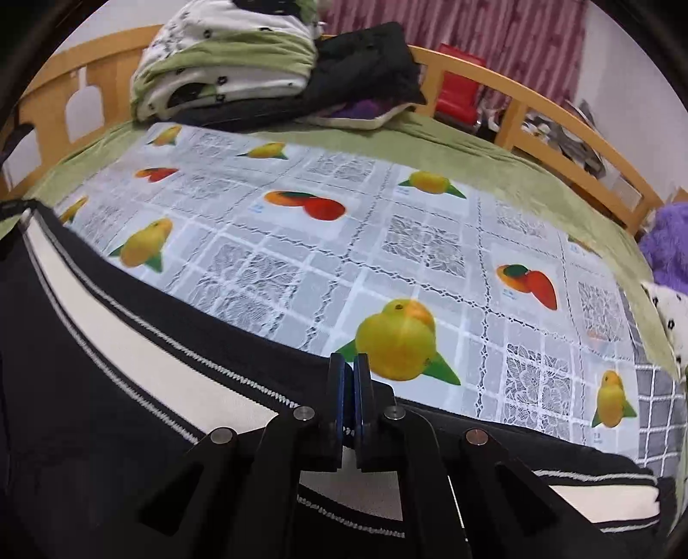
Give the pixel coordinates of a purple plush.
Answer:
[667,241]

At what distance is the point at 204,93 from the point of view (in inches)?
14.44

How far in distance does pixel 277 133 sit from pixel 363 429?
0.511 meters

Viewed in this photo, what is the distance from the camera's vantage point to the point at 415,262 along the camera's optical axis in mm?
220

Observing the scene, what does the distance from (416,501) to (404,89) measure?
0.693m

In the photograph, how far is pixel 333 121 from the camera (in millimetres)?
464

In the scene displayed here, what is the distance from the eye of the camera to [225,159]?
31.8 cm

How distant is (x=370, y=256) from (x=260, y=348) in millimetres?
119

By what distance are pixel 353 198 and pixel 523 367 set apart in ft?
0.767

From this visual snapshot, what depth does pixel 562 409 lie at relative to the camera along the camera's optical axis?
14.4 cm

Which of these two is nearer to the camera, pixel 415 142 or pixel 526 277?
pixel 526 277

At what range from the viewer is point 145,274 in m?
0.175

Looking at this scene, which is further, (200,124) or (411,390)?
(200,124)

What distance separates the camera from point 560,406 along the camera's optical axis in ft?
0.480

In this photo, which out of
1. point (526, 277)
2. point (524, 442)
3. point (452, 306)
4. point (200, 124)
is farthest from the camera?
point (200, 124)

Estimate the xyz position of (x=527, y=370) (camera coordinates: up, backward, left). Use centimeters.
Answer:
(-6.1, -16.7, -14.0)

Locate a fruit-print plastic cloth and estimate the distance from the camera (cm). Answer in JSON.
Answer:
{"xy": [387, 241], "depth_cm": 23.3}

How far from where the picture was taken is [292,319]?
0.563 ft

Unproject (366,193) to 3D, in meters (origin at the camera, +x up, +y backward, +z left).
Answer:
(0.112, -0.285, -0.019)
